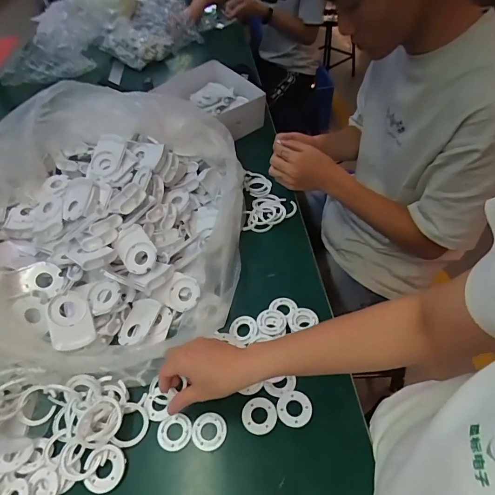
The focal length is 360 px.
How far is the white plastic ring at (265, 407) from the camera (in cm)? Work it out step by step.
Opposite edges: (260, 397), (260, 435)
Real span ≈ 5.1 cm
Span in pixels = 435 - 397 = 38 px
Depth = focal length * real span / span in pixels = 360 * 5.1 / 38 = 48.3 cm
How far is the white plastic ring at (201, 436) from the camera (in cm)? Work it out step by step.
Opposite edges: (209, 412), (209, 451)
Real span ≈ 5.1 cm
Span in pixels = 451 - 412 = 39 px
Depth = focal length * real span / span in pixels = 360 * 5.1 / 39 = 47.1 cm
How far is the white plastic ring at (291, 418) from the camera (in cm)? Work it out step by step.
Opposite edges: (294, 390), (294, 428)
Real span ≈ 4.9 cm
Span in pixels = 428 - 390 = 38 px
Depth = focal length * real span / span in pixels = 360 * 4.9 / 38 = 46.4 cm
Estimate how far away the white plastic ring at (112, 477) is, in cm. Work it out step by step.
Opposite edges: (106, 444), (105, 493)
Real span ≈ 6.0 cm
Span in pixels = sqrt((106 - 105)^2 + (493 - 444)^2) = 49 px
Depth = focal length * real span / span in pixels = 360 * 6.0 / 49 = 44.1 cm
